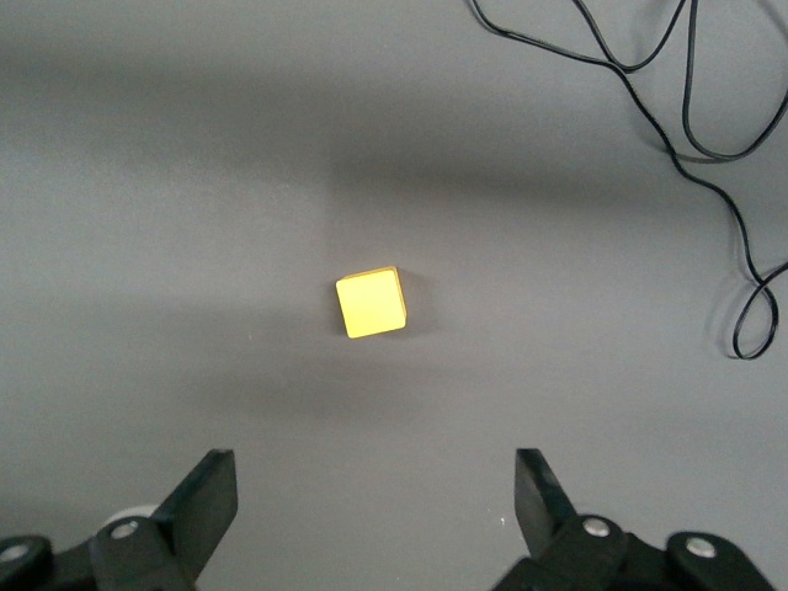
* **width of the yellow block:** 5.1 centimeters
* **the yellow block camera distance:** 39.7 centimeters
